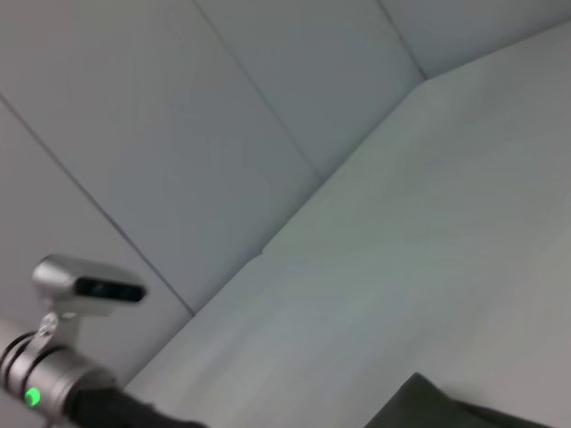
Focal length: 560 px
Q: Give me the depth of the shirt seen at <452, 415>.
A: approx. 38.9 centimeters
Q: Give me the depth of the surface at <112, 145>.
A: approx. 93.6 centimeters
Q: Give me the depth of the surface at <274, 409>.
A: approx. 57.3 centimeters
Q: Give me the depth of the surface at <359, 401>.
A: approx. 49.6 centimeters
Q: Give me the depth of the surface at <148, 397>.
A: approx. 80.2 centimeters
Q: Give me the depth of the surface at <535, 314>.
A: approx. 44.8 centimeters
